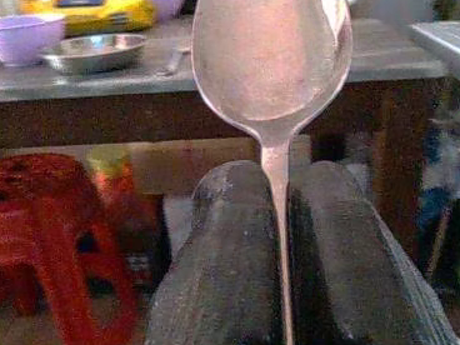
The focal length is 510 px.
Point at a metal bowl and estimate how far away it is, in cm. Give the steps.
Position in the image: (78, 63)
Edge pixels: (46, 60), (142, 46)
Apparent size = sqrt((142 - 46)^2 + (60 - 46)^2) = 97 px
Physical size: about 13.2 cm
Distance from the camera = focal length * physical size / apparent size = 510 * 13.2 / 97 = 69.4 cm
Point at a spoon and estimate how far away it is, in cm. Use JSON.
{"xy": [273, 29], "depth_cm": 12.1}
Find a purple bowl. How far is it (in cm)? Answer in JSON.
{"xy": [9, 40], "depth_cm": 73.2}
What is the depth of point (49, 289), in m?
0.945
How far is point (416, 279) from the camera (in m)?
0.065
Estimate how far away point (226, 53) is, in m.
0.124
